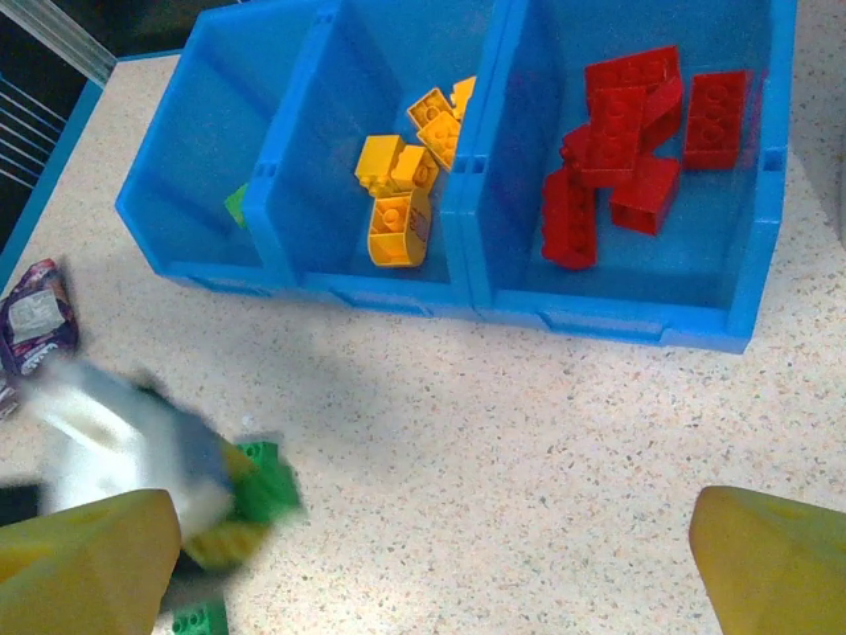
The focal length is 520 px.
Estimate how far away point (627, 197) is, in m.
0.333
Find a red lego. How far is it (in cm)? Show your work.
Pixel: (718, 95)
Edges: (709, 168), (720, 73)
Size in the image = √((720 - 709)² + (168 - 73)²) = 96 px
Actual size ≈ 6.7 cm
Depth = focal length × actual size / size in the image = 520 × 6.7 / 96 = 36.3 cm
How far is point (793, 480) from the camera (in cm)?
27.9
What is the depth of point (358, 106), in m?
0.430
